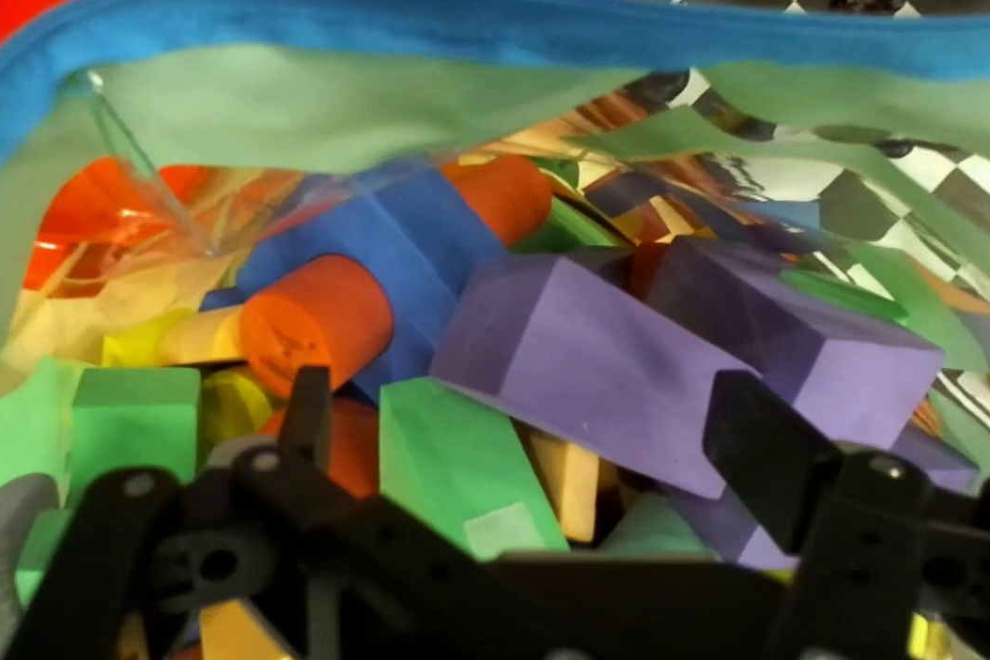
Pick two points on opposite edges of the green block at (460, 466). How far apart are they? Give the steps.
Physical span ≈ 6.2 cm
Edge pixels: (380, 409), (567, 541)
Apparent span = √((567 - 380)² + (541 - 409)²) = 229 px
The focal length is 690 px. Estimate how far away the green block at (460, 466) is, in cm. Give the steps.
Distance from the camera = focal length · physical span / apparent span = 690 · 6.2 / 229 = 18.7 cm
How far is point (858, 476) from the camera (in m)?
0.113
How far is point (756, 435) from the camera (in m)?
0.139
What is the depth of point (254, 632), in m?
0.180
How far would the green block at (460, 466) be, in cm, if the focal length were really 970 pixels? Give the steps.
Distance from the camera = focal length · physical span / apparent span = 970 · 6.2 / 229 = 26.3 cm
